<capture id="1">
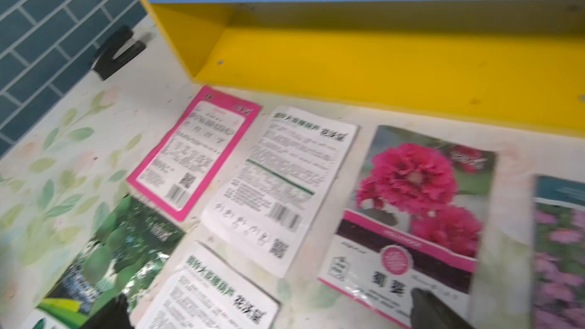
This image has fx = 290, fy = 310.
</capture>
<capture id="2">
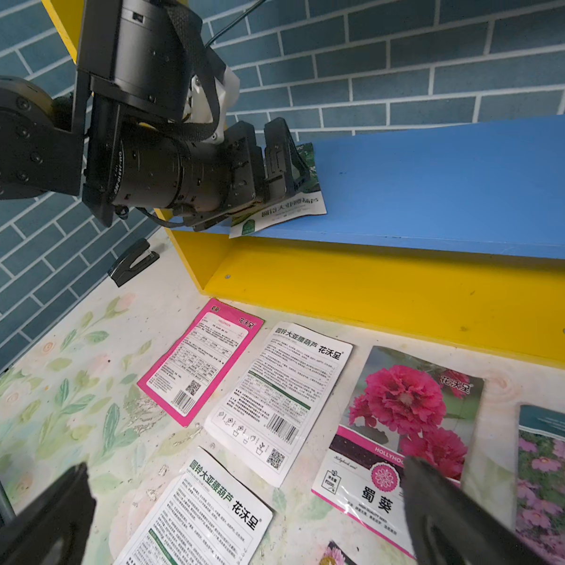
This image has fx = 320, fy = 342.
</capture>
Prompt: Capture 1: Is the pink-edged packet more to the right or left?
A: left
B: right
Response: A

